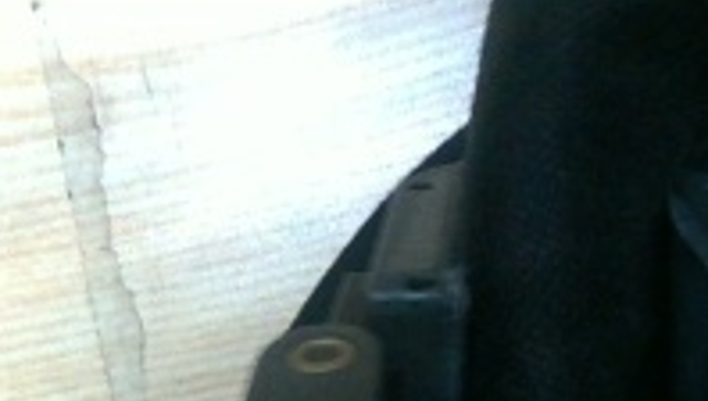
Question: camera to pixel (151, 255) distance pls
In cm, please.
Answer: I'd estimate 15.0 centimeters.

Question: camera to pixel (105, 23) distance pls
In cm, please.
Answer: I'd estimate 16.3 centimeters.

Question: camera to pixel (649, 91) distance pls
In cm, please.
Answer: I'd estimate 9.2 centimeters.

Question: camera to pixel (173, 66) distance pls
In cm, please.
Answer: I'd estimate 15.7 centimeters.

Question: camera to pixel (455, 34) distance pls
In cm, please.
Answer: I'd estimate 14.2 centimeters.

